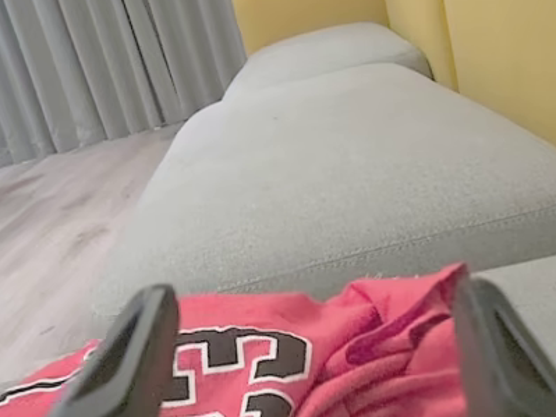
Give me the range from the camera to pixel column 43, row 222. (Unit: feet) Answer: 8.1 feet
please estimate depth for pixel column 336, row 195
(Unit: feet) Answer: 2.3 feet
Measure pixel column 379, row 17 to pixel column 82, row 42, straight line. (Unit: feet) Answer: 5.6 feet
